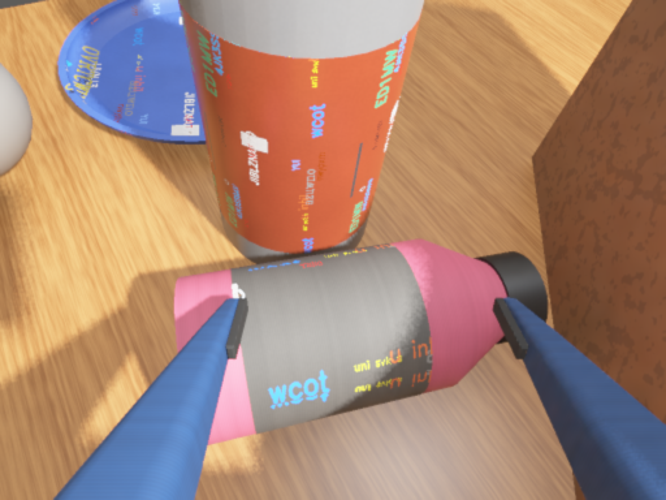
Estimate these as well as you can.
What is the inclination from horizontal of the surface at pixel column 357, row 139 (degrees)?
90
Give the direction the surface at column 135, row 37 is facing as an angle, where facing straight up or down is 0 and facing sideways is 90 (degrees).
0
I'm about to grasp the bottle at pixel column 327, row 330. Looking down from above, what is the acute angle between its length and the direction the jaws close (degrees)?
14
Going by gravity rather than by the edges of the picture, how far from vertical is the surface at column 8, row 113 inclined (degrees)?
11
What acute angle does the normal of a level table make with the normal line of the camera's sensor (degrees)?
34
